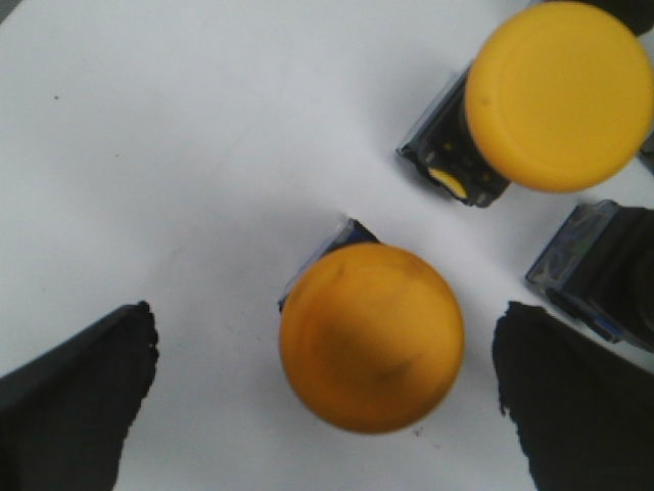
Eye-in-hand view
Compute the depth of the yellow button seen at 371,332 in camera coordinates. 0.101 metres.
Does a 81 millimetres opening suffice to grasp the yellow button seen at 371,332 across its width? Yes.
